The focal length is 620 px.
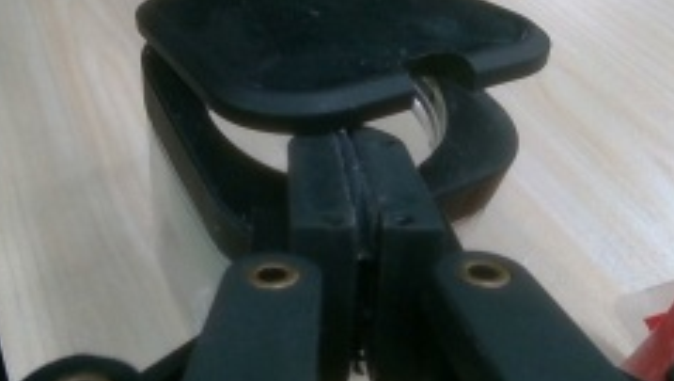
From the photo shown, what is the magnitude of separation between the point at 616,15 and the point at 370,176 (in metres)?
0.313

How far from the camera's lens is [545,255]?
0.230m

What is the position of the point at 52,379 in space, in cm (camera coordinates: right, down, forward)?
(-2.7, 1.8, 5.7)

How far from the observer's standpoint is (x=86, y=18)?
0.273m

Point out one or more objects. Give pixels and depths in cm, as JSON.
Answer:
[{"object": "black collar", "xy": [478, 165], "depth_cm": 12.1}]

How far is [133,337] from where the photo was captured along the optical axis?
0.600 ft

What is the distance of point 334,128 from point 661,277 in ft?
0.592

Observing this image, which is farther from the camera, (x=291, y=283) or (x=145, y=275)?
(x=145, y=275)

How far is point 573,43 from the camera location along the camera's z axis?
1.053 ft

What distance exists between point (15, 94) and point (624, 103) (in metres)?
0.270

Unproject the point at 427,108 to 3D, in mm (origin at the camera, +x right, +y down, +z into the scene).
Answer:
(18, -17, 128)

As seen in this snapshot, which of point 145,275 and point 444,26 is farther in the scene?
point 145,275

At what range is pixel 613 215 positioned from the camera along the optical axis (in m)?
0.247

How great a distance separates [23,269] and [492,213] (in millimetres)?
165

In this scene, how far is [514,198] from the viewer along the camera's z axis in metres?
0.244

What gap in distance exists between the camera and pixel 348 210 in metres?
0.080

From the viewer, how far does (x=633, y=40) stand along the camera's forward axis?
33.1 cm

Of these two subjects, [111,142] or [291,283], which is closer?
[291,283]
